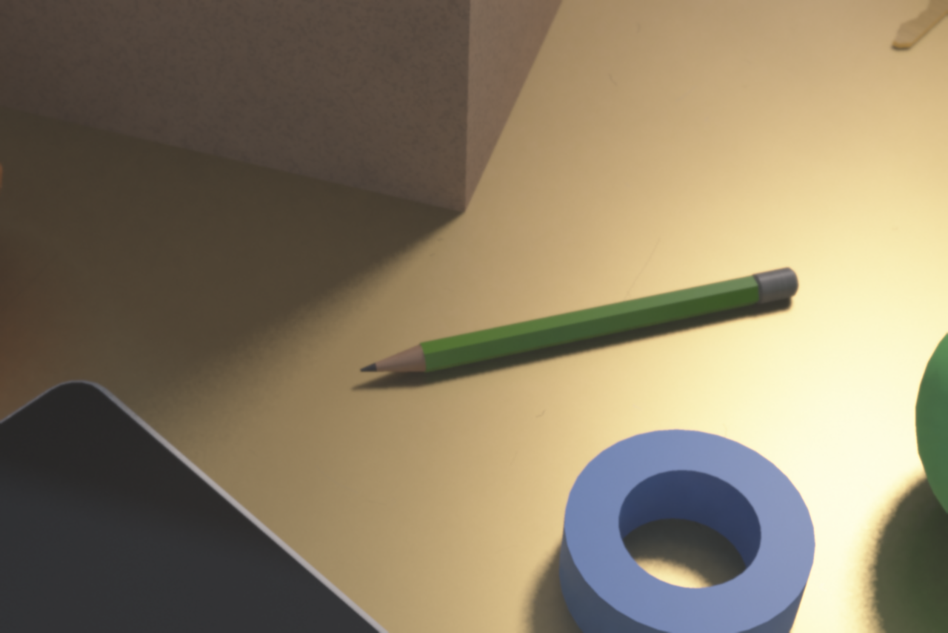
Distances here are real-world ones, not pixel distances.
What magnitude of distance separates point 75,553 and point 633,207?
0.186 meters

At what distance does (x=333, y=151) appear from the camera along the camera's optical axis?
44.3 centimetres

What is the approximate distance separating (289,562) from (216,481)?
1.42 inches

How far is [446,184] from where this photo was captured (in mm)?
439

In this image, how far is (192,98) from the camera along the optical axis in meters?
0.445

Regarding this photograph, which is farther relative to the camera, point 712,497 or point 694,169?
point 694,169

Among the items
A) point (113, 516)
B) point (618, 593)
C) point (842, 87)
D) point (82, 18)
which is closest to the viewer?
point (618, 593)

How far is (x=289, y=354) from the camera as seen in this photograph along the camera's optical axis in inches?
15.99

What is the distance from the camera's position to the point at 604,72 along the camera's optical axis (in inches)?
19.27

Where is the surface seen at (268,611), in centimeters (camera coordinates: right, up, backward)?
(-4.5, -6.5, -34.4)

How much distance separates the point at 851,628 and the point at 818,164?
0.160 m

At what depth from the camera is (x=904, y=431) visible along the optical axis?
393 mm

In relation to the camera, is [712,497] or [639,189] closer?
[712,497]

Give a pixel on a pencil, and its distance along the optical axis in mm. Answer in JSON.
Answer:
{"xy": [592, 322], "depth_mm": 407}

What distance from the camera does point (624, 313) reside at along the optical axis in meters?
0.408

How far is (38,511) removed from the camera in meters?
0.361

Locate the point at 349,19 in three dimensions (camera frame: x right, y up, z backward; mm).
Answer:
(-33, 78, -407)
